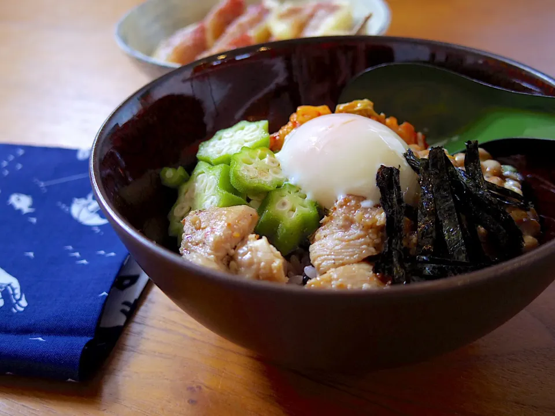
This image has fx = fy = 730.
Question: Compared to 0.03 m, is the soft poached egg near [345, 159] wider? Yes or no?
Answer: yes

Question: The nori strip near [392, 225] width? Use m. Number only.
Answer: 0.006

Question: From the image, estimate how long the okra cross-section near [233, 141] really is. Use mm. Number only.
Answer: 29

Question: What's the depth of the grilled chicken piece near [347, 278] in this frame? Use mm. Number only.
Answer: 216

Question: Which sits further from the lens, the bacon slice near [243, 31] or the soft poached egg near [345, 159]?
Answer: bacon slice

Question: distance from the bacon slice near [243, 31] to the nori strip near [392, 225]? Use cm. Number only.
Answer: 22.4

